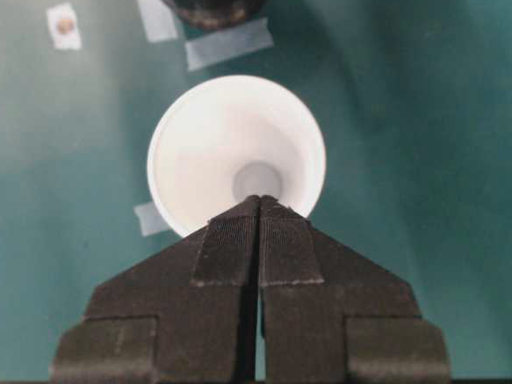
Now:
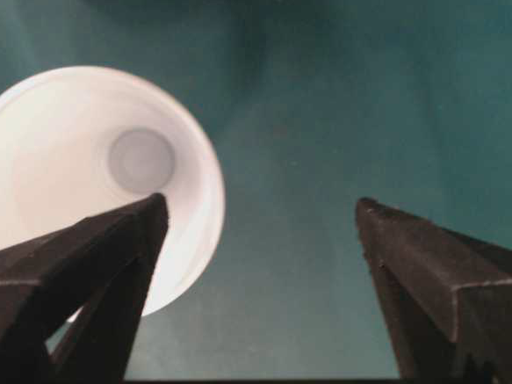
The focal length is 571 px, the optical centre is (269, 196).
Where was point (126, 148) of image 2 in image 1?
[247, 176]
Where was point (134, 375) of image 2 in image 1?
hidden
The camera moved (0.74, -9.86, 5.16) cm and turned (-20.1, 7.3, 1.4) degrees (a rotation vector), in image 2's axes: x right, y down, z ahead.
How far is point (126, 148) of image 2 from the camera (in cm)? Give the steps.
Same point in image 1: (247, 176)
Lens distortion: small
With the camera's turn undone = (247, 176) rotated by (20.1, -7.3, -1.4) degrees = (165, -36)
Parallax in y = -36 - 148 = -184 px
Pixels from centre = -36 - 196 = -232 px
Depth = (focal length × move down - pixels from centre × move ahead) / parallax = (571 × (-9.86) - (-232) × 5.16) / (-184) = (-5630.06 - (-1197.12)) / (-184) = -4432.94 / (-184) = 24.1 cm
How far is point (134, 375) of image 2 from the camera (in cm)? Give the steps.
Same point in image 1: hidden, so can't triangulate
Depth by eye ≈ 26.5 cm
